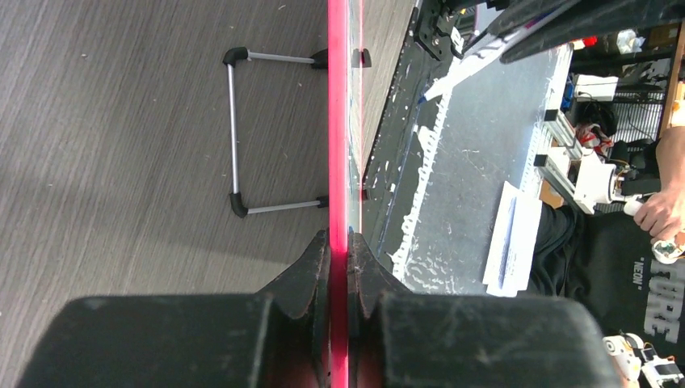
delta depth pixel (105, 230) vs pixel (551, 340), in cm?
24.1 centimeters
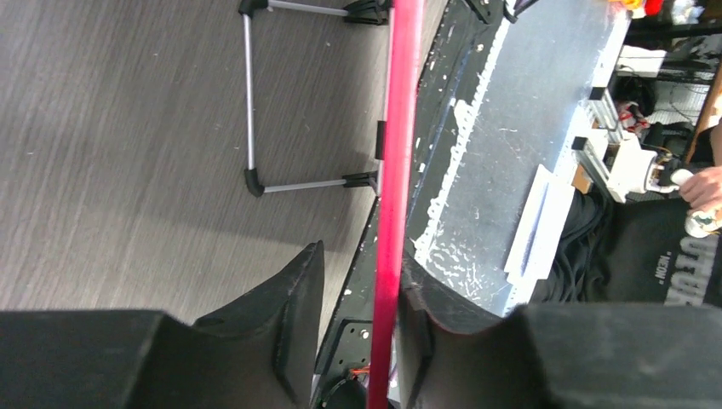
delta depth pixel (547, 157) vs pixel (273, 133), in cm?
39.2 centimeters
